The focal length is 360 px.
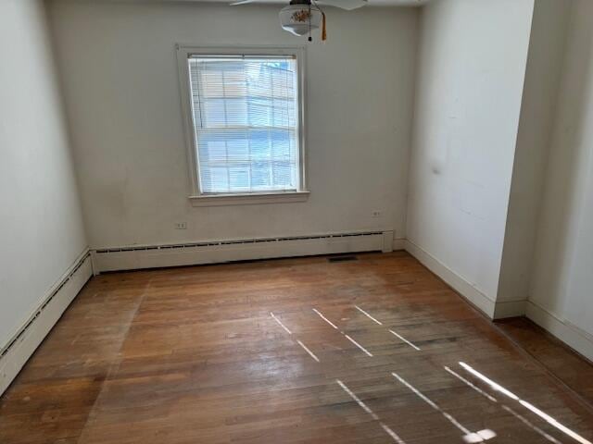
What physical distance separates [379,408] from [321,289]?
146cm

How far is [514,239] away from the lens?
2.66 metres

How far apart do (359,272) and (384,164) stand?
1248 mm

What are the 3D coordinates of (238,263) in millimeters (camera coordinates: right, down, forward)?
(-642, 457, 4012)

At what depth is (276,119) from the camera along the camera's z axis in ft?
12.3

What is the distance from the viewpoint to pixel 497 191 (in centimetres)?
270

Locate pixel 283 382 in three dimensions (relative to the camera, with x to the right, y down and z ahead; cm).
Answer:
(-8, 97, 219)

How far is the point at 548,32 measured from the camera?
7.58ft

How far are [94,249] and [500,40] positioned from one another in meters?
4.03

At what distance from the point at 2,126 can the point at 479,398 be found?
133 inches

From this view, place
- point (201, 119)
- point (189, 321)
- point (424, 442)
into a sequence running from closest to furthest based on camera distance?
point (424, 442) < point (189, 321) < point (201, 119)

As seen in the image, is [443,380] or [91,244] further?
[91,244]

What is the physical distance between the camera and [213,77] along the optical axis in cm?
354

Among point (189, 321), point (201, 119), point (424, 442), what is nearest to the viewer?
point (424, 442)

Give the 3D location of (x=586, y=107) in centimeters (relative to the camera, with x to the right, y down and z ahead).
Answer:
(178, -70, 223)

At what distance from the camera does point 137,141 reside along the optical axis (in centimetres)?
356

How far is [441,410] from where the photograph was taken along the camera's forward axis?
76.9 inches

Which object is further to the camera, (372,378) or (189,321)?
(189,321)

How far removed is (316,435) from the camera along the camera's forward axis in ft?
5.96

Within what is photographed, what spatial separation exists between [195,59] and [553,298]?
11.9 feet

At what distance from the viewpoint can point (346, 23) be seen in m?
3.58

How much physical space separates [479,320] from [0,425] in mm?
3124

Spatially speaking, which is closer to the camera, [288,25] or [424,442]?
[424,442]
